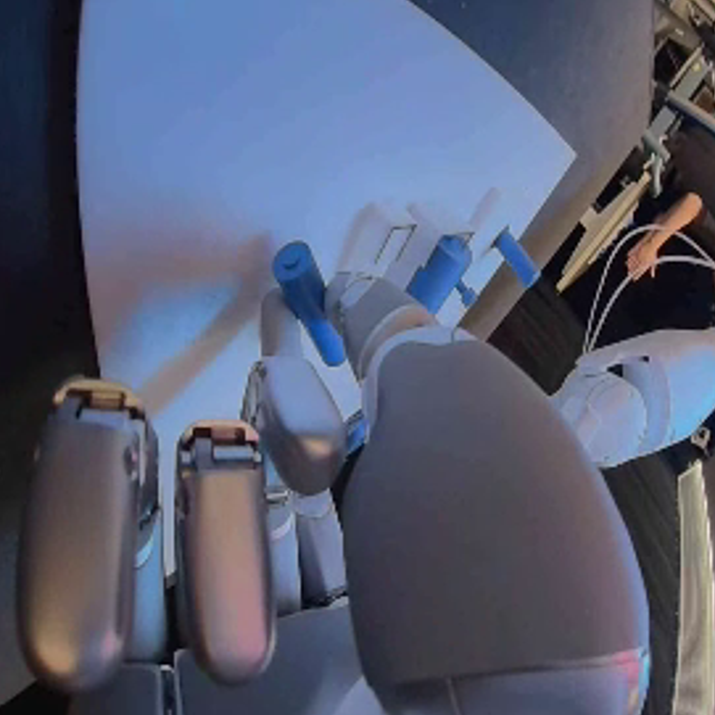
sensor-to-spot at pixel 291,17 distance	2.9 inches
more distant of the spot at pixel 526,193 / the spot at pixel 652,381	The spot at pixel 652,381
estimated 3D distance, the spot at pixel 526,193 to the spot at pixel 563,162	2.8 inches
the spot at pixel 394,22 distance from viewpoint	3.7 inches
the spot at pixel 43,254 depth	2.6 inches
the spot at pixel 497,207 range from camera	9.6 inches
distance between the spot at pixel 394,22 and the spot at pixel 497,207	6.9 inches
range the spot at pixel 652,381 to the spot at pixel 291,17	17.4 inches
